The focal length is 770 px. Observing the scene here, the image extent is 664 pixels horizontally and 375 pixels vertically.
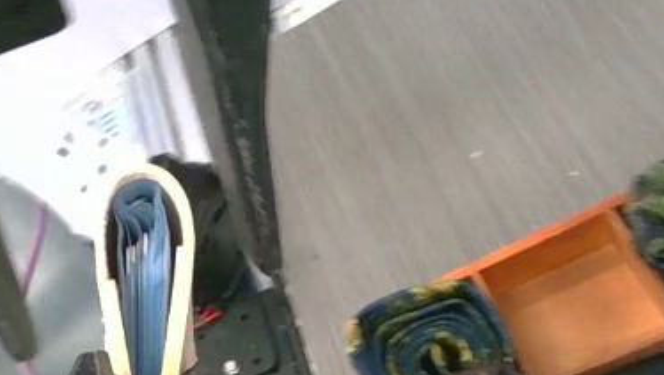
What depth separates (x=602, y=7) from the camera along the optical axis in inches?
24.85

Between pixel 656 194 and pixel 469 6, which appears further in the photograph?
pixel 469 6

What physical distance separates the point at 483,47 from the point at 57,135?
0.343 meters

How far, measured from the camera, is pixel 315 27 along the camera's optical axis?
29.01 inches

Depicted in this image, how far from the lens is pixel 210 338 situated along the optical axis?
23.59 inches

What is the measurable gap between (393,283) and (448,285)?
8.8cm

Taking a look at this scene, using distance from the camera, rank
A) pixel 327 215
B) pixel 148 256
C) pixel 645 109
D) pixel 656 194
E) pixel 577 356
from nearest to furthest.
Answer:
pixel 148 256
pixel 656 194
pixel 577 356
pixel 645 109
pixel 327 215

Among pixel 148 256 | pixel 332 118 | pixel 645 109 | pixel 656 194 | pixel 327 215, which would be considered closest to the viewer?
pixel 148 256

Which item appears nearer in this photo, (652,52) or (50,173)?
(50,173)

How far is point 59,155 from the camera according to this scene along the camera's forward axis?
0.487m

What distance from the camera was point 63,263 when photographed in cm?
70.9

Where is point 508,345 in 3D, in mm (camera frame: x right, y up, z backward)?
(99, -92, -465)

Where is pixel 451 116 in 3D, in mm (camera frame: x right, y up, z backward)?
(87, 52, -631)

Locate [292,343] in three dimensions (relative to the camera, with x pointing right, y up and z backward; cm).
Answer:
(-3.0, -11.8, -58.0)

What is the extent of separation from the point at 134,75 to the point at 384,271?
1.233 ft

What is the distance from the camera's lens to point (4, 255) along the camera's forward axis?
16.8 cm

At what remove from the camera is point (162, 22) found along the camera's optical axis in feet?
2.671

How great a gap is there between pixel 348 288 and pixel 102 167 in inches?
8.17

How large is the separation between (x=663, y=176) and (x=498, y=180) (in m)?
0.136

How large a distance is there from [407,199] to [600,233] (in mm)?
142

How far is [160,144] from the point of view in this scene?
29.05 inches

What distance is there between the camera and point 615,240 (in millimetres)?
528
